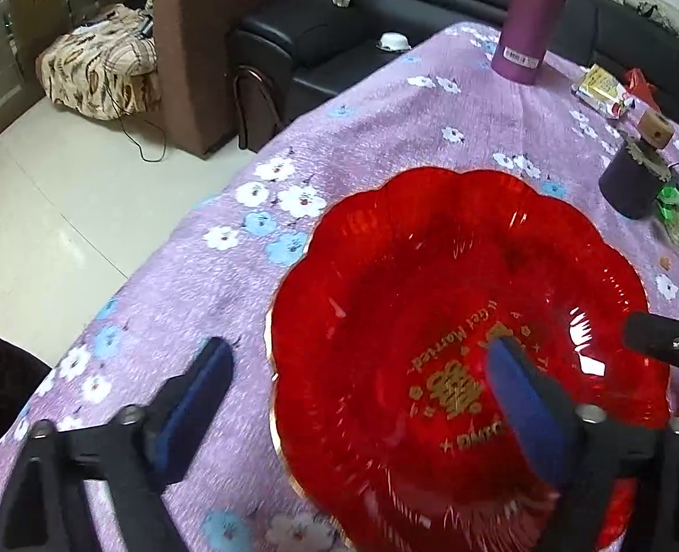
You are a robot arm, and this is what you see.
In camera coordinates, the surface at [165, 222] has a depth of 46 in.
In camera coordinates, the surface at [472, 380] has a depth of 6 in.
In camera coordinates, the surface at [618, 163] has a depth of 9 in.
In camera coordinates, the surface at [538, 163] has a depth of 10 in.
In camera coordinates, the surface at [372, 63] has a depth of 41 in.
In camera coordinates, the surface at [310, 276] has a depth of 6 in.
